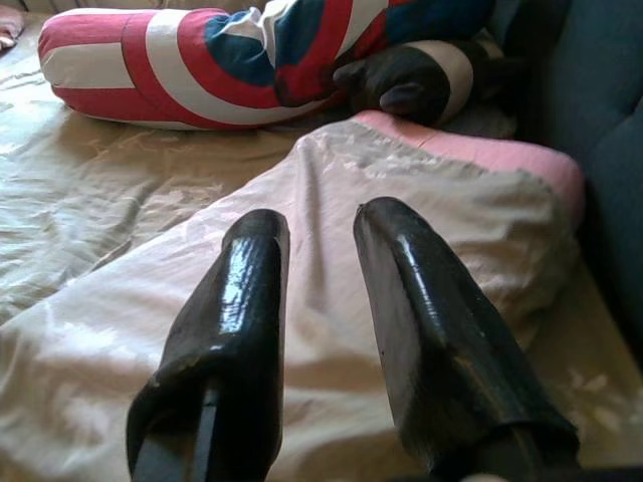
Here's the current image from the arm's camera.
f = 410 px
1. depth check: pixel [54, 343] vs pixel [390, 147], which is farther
Pixel [390, 147]
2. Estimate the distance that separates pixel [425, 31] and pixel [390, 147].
Around 24.9 centimetres
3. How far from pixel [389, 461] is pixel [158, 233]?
Around 47.5 centimetres
